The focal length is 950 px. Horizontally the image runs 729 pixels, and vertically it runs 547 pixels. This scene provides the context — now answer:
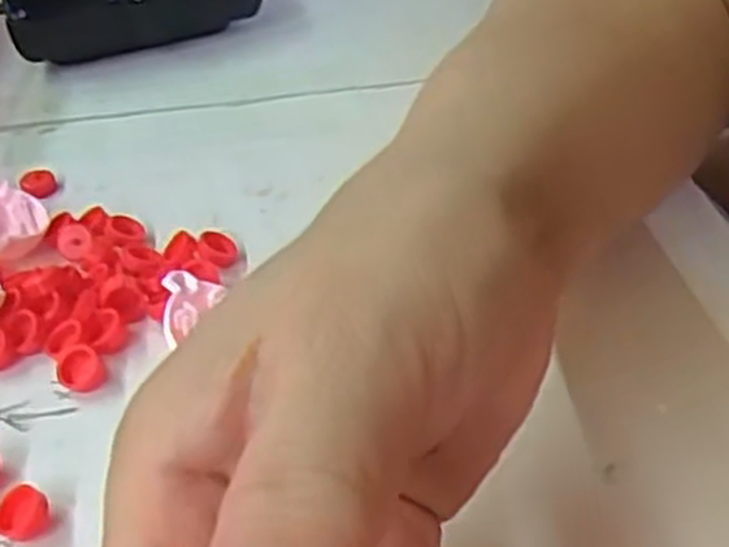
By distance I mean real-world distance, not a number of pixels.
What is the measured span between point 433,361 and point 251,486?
0.115ft

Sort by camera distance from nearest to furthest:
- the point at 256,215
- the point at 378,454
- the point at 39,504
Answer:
1. the point at 378,454
2. the point at 39,504
3. the point at 256,215

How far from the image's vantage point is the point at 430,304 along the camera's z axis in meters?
0.145

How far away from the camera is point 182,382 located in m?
0.153

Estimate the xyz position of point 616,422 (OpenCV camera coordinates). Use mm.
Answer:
(63, 38, 241)

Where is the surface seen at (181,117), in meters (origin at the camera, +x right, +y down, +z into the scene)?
(-0.072, -0.062, 0.373)

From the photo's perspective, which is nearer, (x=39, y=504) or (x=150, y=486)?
(x=150, y=486)

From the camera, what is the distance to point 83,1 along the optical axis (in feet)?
1.407

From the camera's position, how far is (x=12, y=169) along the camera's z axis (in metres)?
0.345

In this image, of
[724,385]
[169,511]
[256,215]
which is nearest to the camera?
[169,511]

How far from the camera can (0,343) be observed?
0.266 m

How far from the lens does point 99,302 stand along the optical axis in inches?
10.68

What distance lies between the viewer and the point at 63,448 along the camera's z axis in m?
0.242

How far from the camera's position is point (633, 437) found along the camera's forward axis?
239mm

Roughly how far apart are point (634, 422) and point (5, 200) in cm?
20.8

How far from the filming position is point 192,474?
0.488ft

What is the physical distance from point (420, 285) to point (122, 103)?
0.270 m

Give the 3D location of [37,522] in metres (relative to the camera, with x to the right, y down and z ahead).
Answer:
(-0.076, 0.058, 0.220)

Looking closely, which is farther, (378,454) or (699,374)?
(699,374)

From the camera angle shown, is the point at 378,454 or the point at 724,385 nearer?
the point at 378,454

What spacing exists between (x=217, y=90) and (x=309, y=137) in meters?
0.053

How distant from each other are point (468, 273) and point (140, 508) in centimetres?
6.3

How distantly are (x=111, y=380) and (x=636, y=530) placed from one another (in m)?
0.141
